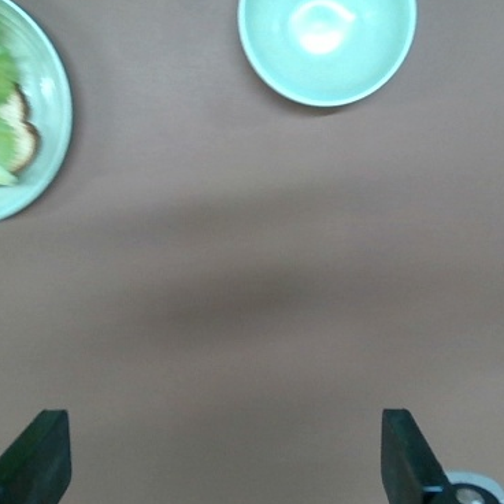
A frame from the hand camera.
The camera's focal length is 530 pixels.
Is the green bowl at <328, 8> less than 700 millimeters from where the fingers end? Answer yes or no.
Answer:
yes
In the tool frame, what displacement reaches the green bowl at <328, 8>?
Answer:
66 millimeters right, 213 millimeters up, 295 millimeters forward
